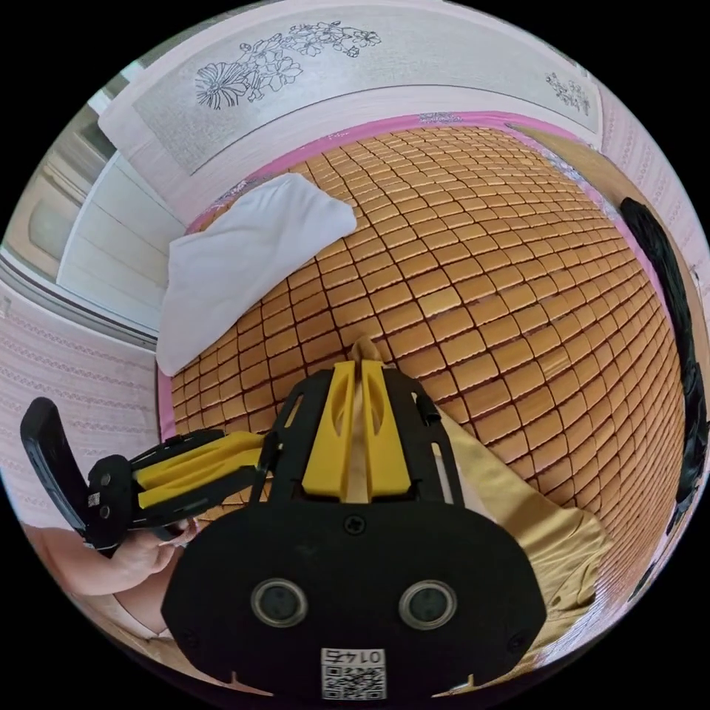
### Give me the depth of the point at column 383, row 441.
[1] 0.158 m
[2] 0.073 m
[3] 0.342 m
2

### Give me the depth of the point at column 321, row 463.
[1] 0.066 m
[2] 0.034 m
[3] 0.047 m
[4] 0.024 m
1

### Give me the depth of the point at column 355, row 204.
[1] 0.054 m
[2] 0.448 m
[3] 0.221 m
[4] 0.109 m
3

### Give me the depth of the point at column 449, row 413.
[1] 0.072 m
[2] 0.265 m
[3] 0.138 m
3

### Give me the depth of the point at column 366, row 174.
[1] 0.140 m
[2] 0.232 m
2

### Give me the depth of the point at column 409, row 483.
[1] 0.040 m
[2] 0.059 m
2

